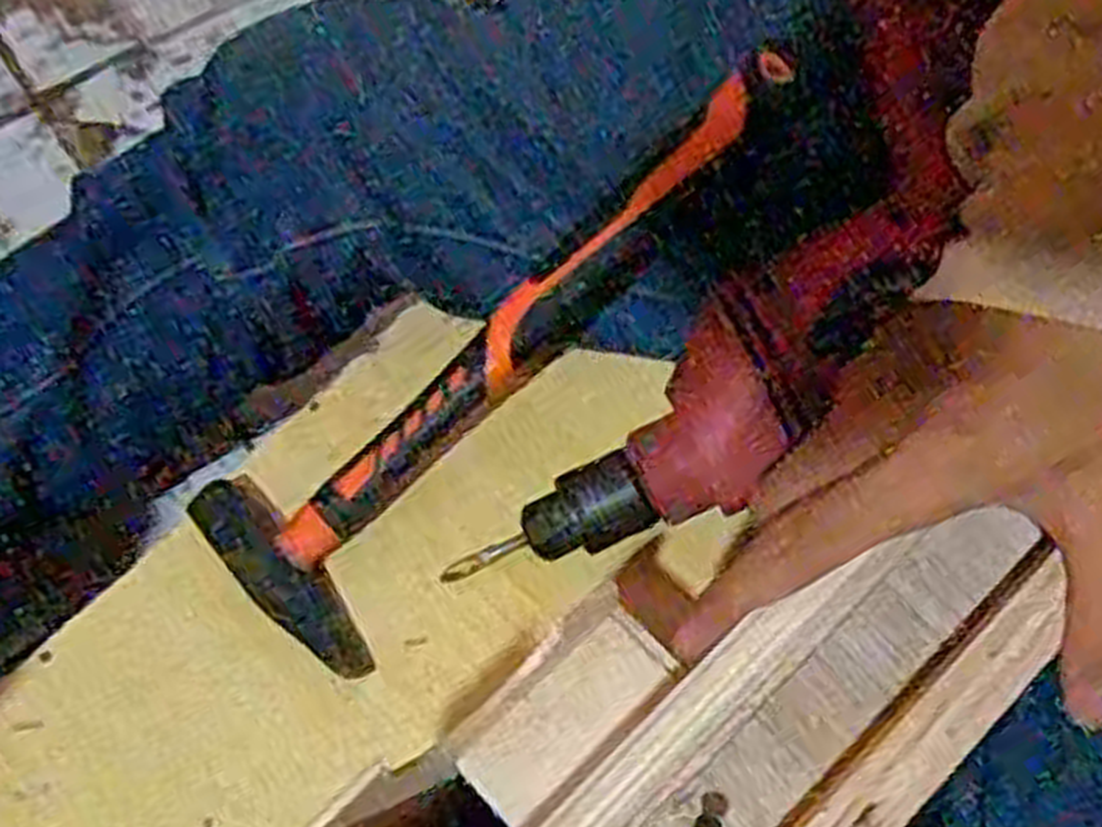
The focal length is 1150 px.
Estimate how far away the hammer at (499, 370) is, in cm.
43.2
